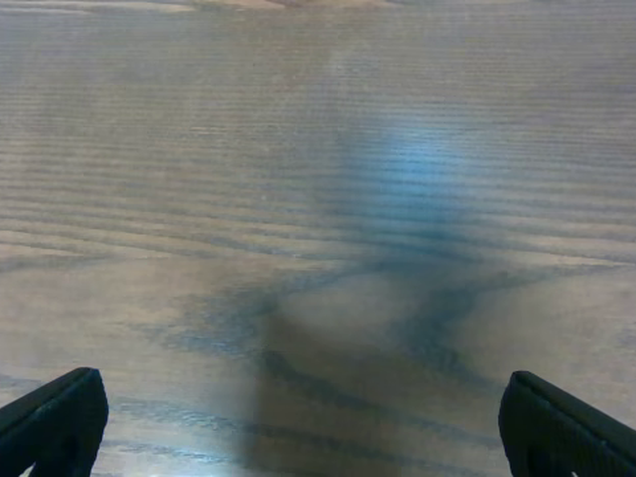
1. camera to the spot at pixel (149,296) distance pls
Estimated at 0.210 metres.
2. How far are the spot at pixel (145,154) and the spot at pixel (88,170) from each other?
About 0.034 metres, straight-line.
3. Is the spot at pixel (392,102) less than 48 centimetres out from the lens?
Yes
